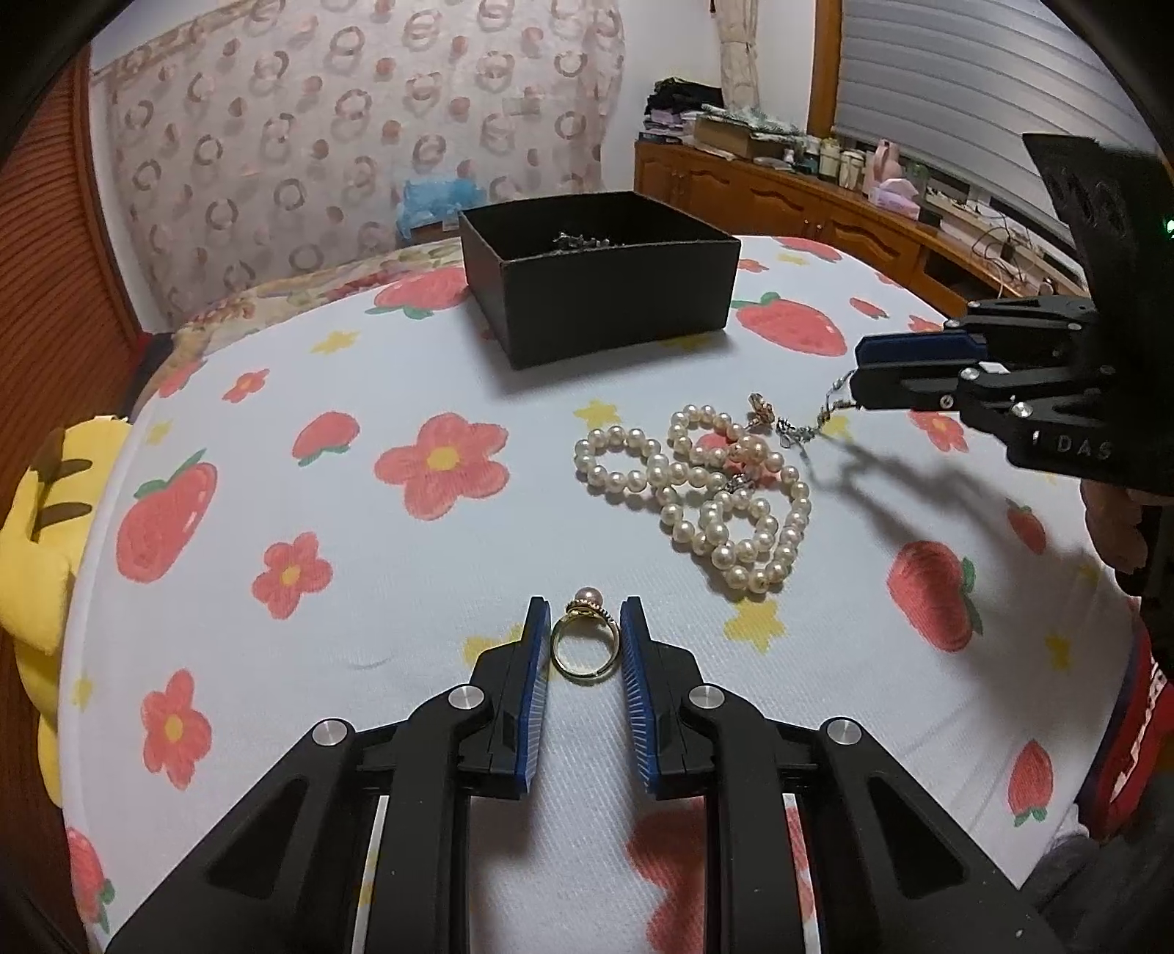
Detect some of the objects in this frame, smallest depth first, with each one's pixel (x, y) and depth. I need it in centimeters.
1. white pearl necklace: [759, 563]; 14.2 cm
2. black box: [666, 273]; 20.0 cm
3. cardboard box: [736, 139]; 123.6 cm
4. wooden cabinet: [736, 197]; 139.0 cm
5. blue plastic bag: [425, 202]; 154.5 cm

